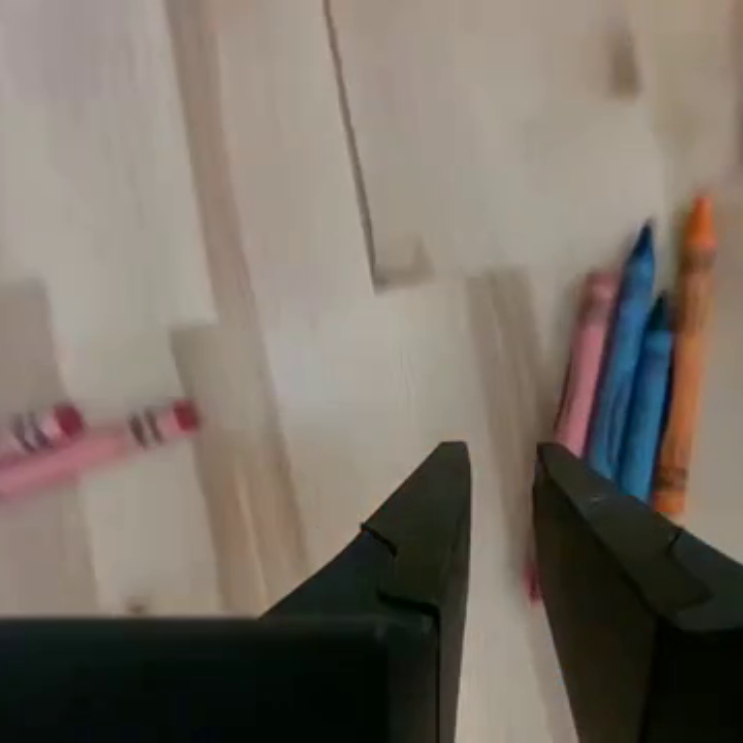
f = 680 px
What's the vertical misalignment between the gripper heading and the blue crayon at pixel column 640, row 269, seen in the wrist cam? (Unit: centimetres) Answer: up: 1.6
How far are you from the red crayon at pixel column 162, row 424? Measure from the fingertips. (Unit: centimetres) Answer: 11.1
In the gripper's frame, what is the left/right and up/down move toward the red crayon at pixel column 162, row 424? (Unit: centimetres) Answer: left: 8.7, down: 2.0
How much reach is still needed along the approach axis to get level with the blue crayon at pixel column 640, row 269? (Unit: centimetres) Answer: 9.1
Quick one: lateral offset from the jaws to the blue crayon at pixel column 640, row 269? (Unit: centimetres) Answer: right: 4.3
